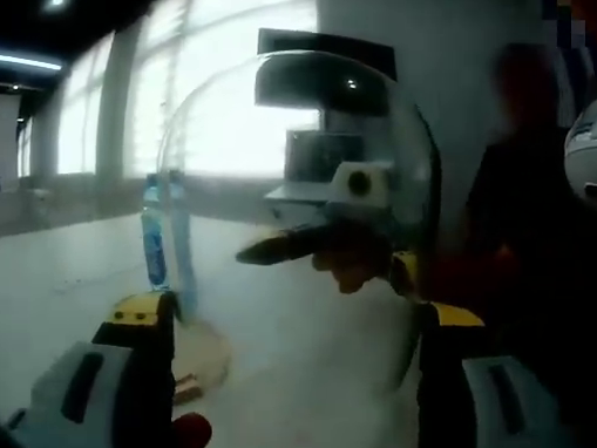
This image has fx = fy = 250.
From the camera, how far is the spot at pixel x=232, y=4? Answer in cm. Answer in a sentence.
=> Seen from the camera, the spot at pixel x=232, y=4 lies at a depth of 128.8 centimetres.
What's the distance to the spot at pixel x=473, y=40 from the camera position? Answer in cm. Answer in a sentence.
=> The spot at pixel x=473, y=40 lies at roughly 82.4 centimetres from the camera.
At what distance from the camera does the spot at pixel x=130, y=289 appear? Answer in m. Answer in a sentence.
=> In camera coordinates, the spot at pixel x=130, y=289 has a depth of 0.392 metres.
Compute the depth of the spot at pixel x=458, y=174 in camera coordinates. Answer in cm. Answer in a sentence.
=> The spot at pixel x=458, y=174 is at a depth of 101.7 centimetres.
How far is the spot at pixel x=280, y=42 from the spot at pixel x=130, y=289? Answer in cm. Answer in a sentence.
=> The distance from the spot at pixel x=280, y=42 to the spot at pixel x=130, y=289 is 99.5 centimetres.
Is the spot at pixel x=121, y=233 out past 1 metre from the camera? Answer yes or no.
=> No
